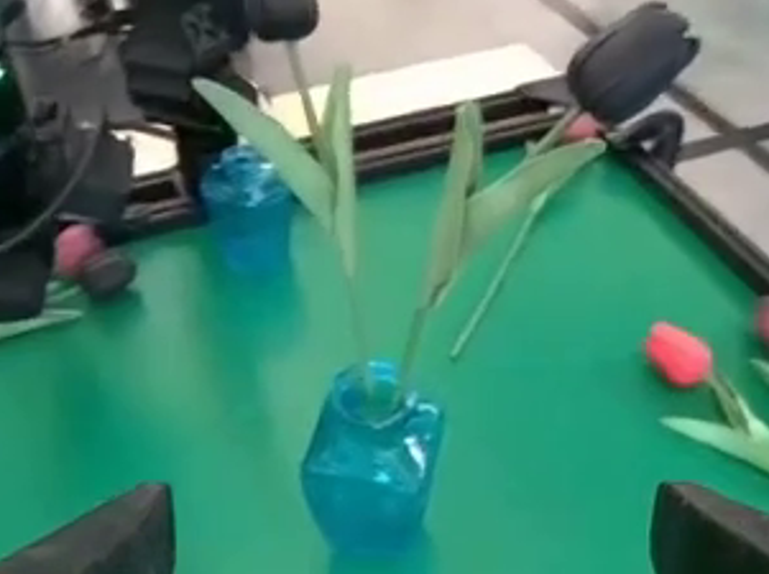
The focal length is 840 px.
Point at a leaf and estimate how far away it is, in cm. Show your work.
Location: (251, 123)
Edges: (215, 82), (334, 209)
Apparent size = √((334 - 215)² + (209 - 82)²) = 174 px
True size ≈ 7.5 cm
Depth = focal length · true size / apparent size = 840 · 7.5 / 174 = 36.2 cm
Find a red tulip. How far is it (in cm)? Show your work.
Location: (683, 360)
Edges: (648, 342), (712, 374)
Apparent size = √((712 - 648)² + (374 - 342)²) = 72 px
True size ≈ 4.7 cm
Depth = focal length · true size / apparent size = 840 · 4.7 / 72 = 54.8 cm
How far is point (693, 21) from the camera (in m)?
2.754
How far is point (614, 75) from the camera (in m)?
0.302
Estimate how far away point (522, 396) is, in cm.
58.8
